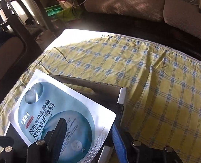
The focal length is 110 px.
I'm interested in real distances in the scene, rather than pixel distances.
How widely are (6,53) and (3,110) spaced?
553mm

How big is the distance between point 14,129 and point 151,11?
83.3 cm

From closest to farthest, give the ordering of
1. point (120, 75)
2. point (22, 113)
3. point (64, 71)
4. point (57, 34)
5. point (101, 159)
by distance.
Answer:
point (101, 159) < point (22, 113) < point (120, 75) < point (64, 71) < point (57, 34)

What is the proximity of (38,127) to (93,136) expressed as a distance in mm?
83

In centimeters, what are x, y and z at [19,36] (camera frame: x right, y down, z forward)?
(-57.0, -34.7, 60.9)

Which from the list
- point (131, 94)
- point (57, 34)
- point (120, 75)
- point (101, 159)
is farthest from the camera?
point (57, 34)

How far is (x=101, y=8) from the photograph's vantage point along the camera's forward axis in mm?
723

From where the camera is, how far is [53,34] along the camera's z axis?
1.009 metres

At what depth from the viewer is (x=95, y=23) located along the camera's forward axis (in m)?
0.912

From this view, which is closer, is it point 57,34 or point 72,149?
point 72,149

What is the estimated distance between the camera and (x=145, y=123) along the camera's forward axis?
0.573 feet

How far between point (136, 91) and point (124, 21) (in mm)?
736

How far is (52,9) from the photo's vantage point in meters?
1.162

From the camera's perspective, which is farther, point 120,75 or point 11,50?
point 11,50

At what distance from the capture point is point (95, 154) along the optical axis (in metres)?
0.106

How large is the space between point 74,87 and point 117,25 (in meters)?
0.808

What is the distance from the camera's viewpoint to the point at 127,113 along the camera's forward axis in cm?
18.6

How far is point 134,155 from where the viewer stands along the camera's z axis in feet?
0.216

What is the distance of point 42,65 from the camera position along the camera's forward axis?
31.7 cm

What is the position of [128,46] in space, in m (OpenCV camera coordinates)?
(0.078, -0.098, 0.293)

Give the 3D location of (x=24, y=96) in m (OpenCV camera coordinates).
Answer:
(-0.132, 0.024, 0.165)

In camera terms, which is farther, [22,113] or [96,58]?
[96,58]

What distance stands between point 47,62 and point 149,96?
0.300 metres
